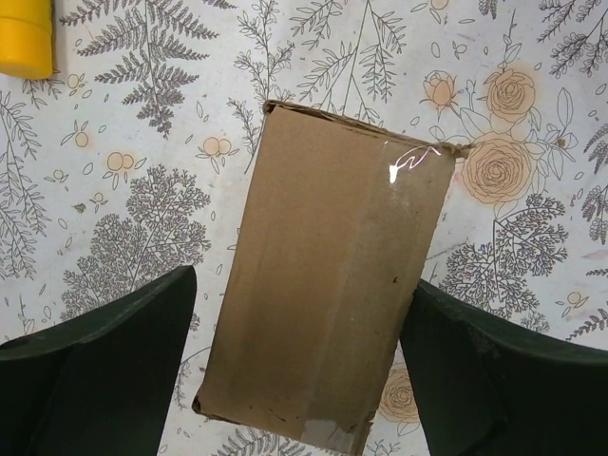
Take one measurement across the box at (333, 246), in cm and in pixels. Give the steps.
True size: about 10.6 cm
Endpoints: (284, 435), (365, 124)
Apparent size = sqrt((365 - 284)^2 + (435 - 124)^2) = 321 px
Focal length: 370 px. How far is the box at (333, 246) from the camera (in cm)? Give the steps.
Depth = focal length * true size / apparent size = 370 * 10.6 / 321 = 12.2 cm
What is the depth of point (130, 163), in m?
0.222
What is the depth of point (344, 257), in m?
0.118
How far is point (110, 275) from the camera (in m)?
0.232
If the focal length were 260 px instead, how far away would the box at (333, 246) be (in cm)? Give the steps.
Depth = focal length * true size / apparent size = 260 * 10.6 / 321 = 8.6 cm
